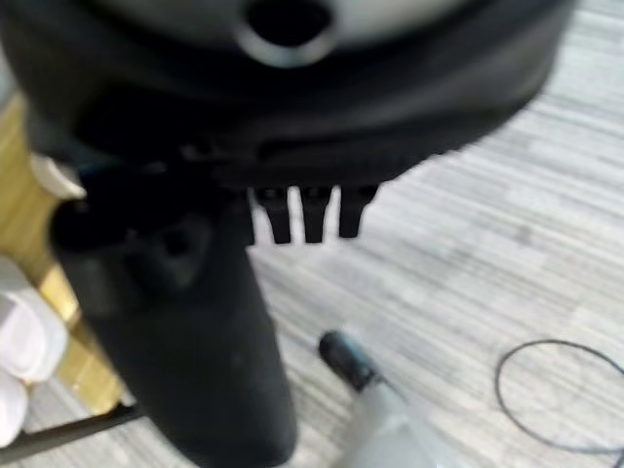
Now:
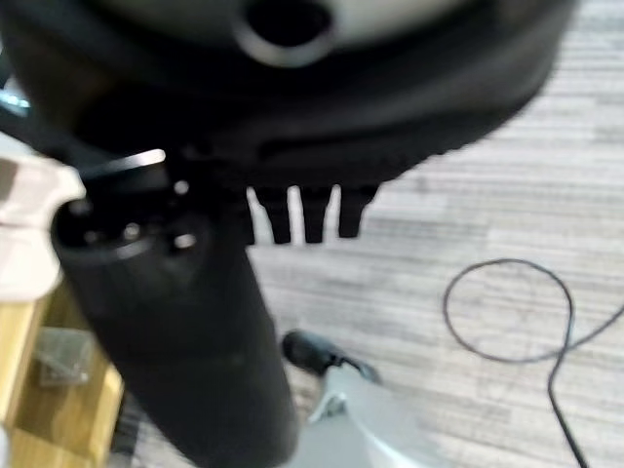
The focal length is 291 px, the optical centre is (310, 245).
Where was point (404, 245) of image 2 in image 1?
[480, 288]
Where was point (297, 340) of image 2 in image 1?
[336, 342]
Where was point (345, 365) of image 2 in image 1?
[383, 384]
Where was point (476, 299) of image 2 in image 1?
[536, 370]
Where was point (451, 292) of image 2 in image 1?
[515, 354]
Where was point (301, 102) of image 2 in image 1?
on the gripper
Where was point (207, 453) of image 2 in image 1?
on the gripper
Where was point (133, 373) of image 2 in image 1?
on the gripper
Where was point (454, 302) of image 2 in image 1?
[514, 365]
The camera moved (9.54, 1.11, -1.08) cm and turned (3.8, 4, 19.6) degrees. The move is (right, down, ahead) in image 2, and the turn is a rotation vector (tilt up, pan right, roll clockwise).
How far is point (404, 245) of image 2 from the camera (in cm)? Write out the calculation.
In image 1: (480, 288)
Lens distortion: small
Without the rotation = (480, 288) rotated by (-3.8, -4, -19.6) degrees = (462, 251)
Parallax in x = 462 − 404 = 58 px
Pixels from centre = 462 − 310 = 152 px
Depth = (focal length × move right − pixels from centre × move ahead) ÷ parallax = (291 × 9.54 − 152 × (-1.08)) ÷ 58 = (2776.14 − (-164.16)) ÷ 58 = 2940.3 ÷ 58 = 50.7 cm
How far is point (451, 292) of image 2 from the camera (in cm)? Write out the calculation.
In image 1: (515, 354)
Lens distortion: small
Without the rotation = (515, 354) rotated by (-3.8, -4, -19.6) degrees = (516, 300)
Parallax in x = 516 − 451 = 65 px
Pixels from centre = 516 − 310 = 206 px
Depth = (focal length × move right − pixels from centre × move ahead) ÷ parallax = (291 × 9.54 − 206 × (-1.08)) ÷ 65 = (2776.14 − (-222.48)) ÷ 65 = 2998.62 ÷ 65 = 46.1 cm
